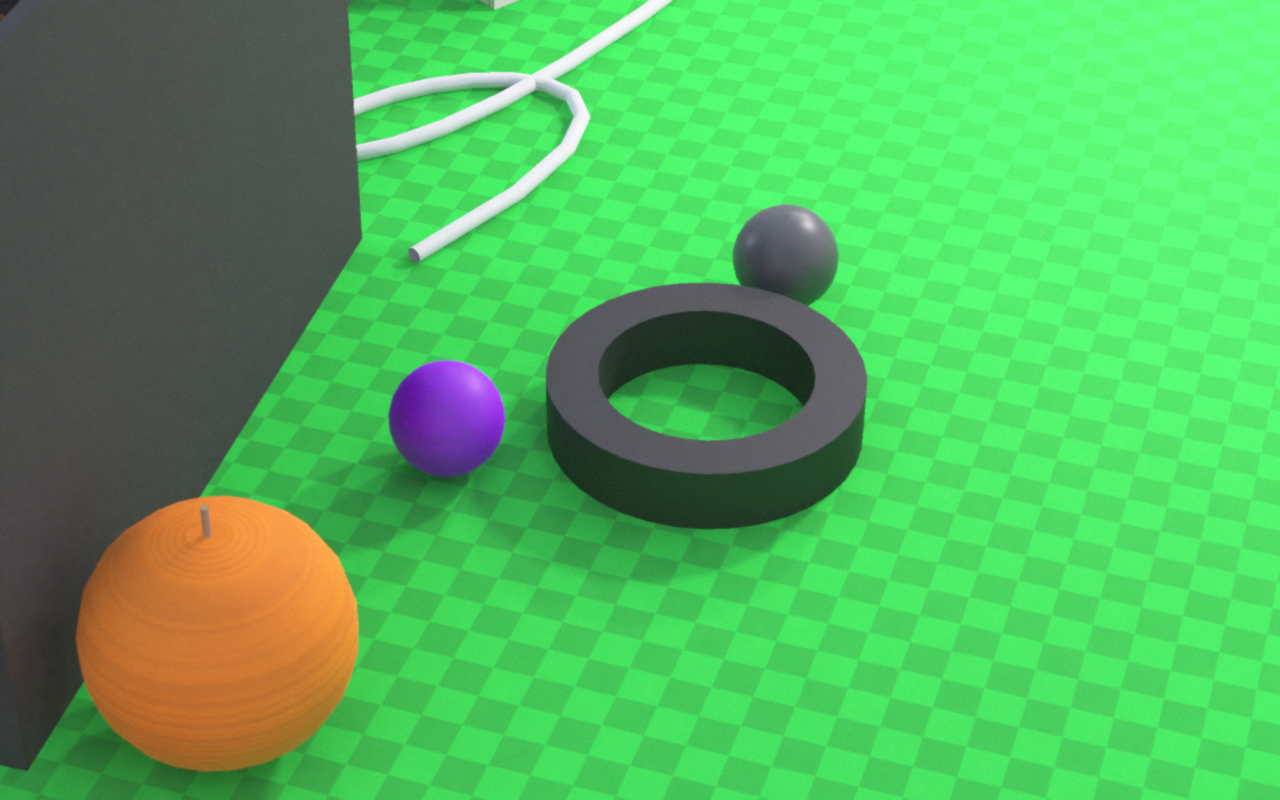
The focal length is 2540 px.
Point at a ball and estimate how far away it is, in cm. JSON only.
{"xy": [786, 253], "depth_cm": 93.3}
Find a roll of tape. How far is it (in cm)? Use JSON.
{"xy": [705, 468], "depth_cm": 84.5}
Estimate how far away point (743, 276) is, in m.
0.944
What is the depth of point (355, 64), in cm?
110.4
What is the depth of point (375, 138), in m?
1.055
